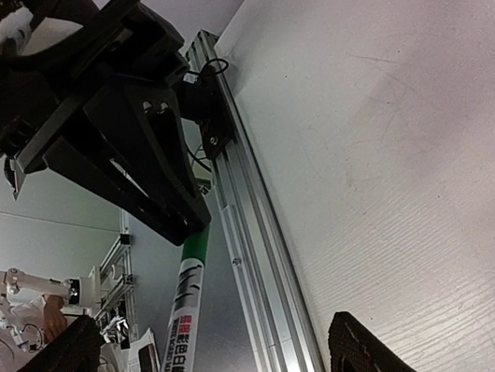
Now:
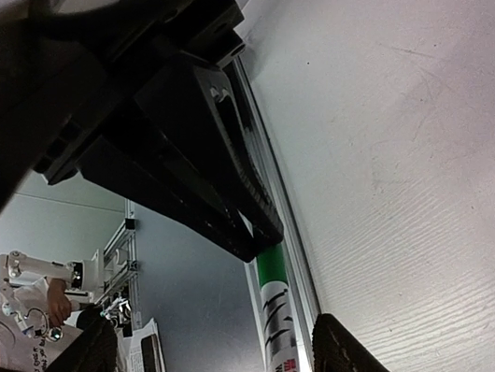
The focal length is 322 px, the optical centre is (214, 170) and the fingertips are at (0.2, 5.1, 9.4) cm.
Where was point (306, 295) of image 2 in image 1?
[292, 294]
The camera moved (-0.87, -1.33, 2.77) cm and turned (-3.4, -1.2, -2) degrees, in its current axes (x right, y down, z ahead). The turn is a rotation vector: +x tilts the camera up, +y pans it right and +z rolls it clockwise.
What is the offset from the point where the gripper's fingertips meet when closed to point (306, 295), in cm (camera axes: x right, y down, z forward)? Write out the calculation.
Match in image 1: (292, 294)
Lens distortion: too large to triangulate
Estimated depth ≈ 31.0 cm
Right of the camera ≈ 9.7 cm
Down from the camera ≈ 13.1 cm
From the fingertips = (right, down, depth) − fingertips = (9.7, 13.1, 31.0) − (0.2, 5.1, 9.4) = (9.5, 8.0, 21.6) cm
Between the fingers? no
